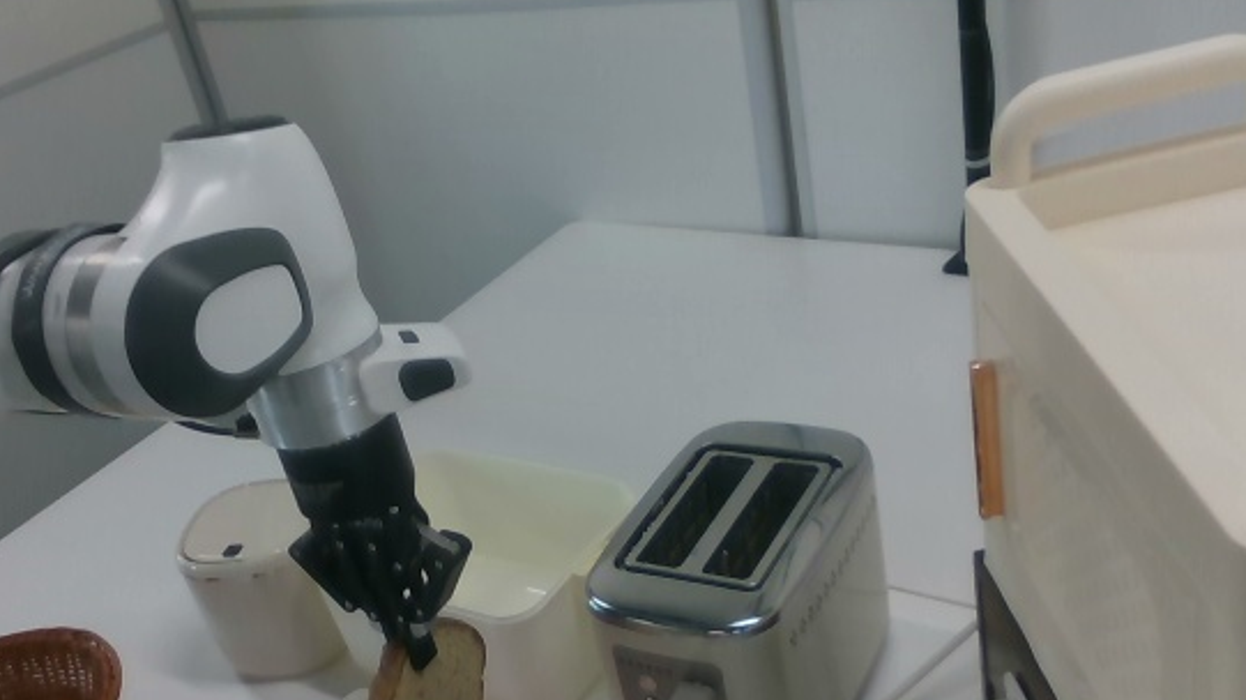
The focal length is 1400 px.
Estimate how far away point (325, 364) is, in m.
0.773
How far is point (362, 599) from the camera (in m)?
0.890
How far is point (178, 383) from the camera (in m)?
0.686
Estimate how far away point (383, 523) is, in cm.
84.4
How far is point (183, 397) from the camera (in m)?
0.692
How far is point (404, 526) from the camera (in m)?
0.838
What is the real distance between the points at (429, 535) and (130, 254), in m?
0.252
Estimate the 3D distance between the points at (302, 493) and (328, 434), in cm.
5.3
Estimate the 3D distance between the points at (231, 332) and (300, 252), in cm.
7.5
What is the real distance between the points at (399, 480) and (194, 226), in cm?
20.4
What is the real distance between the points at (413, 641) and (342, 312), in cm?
23.1
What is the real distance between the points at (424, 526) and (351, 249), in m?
0.174
